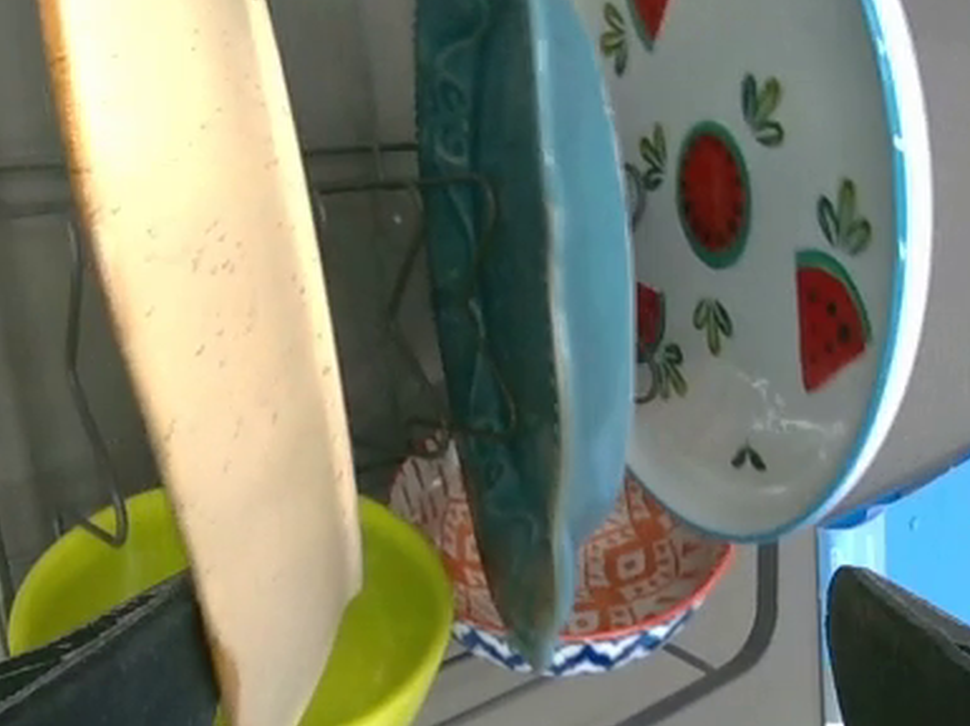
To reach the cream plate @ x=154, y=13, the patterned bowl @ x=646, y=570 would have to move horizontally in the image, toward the left.
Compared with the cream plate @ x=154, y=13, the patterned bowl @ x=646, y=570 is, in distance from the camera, farther.
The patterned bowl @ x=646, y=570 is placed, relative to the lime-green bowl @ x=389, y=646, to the right in this shot.
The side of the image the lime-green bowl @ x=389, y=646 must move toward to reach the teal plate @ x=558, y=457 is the right.
